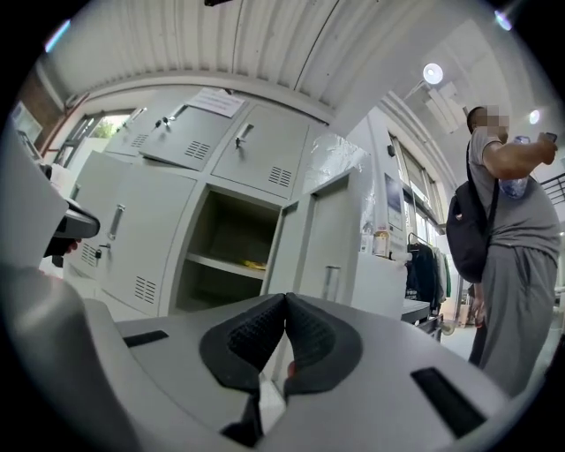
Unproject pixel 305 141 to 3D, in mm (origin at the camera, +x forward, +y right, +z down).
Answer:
(502, 82, -360)

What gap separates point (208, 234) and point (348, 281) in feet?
1.93

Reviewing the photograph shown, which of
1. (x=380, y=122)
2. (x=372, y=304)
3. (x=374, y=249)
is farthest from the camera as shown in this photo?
(x=380, y=122)

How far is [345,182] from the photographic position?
0.693 feet

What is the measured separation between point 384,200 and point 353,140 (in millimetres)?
848

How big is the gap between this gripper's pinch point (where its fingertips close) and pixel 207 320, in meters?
0.06

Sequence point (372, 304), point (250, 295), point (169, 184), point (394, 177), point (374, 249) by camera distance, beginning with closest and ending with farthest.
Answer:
point (169, 184), point (372, 304), point (374, 249), point (250, 295), point (394, 177)

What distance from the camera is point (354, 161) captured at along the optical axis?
2.211 feet

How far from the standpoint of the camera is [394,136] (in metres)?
2.75

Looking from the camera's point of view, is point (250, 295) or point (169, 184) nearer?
point (169, 184)

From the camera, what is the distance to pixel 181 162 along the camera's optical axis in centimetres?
33.4

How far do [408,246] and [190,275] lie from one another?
225.6 cm

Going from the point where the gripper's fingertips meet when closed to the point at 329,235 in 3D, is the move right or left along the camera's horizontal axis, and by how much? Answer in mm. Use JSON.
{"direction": "right", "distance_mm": 79}

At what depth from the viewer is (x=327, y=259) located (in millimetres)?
197

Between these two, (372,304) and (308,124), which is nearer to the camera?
(372,304)

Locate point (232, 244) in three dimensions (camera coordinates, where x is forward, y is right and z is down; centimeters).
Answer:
(69.9, -28.7, 9.5)

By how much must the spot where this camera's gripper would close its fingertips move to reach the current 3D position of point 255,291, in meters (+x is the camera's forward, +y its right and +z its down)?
(0.579, -0.156, 0.300)

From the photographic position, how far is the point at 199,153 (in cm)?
36.1

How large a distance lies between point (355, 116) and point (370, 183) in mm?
1028

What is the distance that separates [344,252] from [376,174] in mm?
1767

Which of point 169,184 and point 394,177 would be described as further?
point 394,177

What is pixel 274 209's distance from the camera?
1.402 feet

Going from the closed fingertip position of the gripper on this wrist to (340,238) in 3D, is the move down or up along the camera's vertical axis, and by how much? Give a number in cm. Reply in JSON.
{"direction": "up", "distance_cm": 3.6}

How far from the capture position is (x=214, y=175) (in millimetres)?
369

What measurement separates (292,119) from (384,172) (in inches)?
64.51

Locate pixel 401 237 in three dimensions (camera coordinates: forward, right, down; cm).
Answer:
(133.1, 141.2, 12.6)

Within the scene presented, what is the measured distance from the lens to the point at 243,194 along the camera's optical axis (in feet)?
1.27
